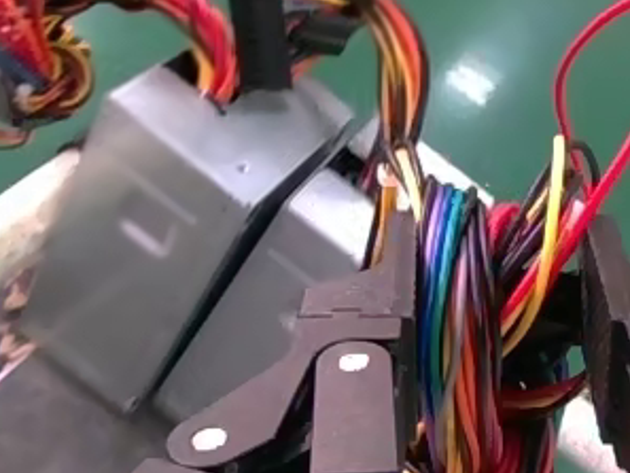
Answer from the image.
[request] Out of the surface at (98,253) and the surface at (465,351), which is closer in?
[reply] surface at (465,351)
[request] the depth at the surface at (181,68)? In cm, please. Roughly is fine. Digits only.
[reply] 37
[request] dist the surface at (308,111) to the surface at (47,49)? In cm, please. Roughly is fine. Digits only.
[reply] 11
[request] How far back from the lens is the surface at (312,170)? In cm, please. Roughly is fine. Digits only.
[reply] 37
